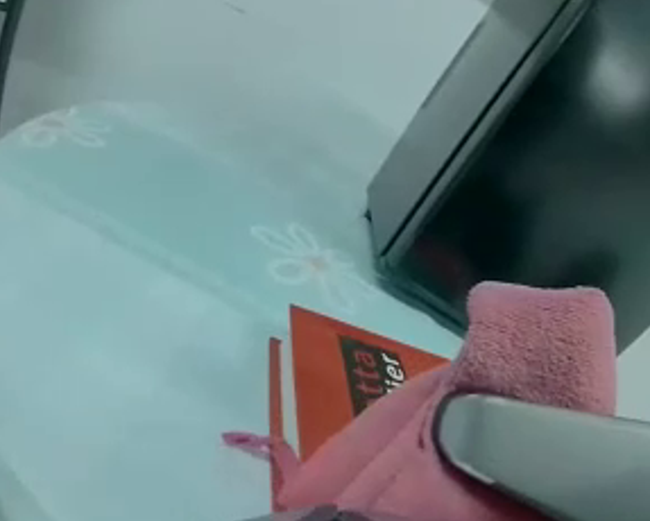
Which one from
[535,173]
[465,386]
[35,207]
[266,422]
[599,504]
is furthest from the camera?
[535,173]

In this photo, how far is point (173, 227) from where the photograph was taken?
28.9cm

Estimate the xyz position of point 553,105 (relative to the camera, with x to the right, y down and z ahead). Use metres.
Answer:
(0.213, -0.158, 0.287)

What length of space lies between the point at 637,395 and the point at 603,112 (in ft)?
5.900

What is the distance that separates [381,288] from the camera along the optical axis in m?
0.399

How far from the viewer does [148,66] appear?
81.2cm

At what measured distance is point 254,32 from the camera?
0.786 m

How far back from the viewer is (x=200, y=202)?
13.79 inches

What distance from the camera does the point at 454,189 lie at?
334mm

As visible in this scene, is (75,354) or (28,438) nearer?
(28,438)

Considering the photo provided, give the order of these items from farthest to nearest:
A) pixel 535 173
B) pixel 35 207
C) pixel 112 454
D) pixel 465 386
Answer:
1. pixel 535 173
2. pixel 35 207
3. pixel 112 454
4. pixel 465 386

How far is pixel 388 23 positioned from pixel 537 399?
3.036ft

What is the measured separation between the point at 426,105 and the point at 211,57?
56.1 cm

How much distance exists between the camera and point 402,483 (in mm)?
91

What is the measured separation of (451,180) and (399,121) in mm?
599

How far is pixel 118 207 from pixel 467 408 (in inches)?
11.79

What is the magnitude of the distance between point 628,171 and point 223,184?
1.507ft

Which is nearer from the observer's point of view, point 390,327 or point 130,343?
point 130,343

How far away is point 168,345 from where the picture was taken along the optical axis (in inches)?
7.31

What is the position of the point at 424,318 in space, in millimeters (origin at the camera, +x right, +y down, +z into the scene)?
(120, 67, 395)

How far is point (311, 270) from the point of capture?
0.346 meters

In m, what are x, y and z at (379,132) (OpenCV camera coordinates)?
(0.136, -0.332, 0.875)

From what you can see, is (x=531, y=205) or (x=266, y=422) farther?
(x=531, y=205)
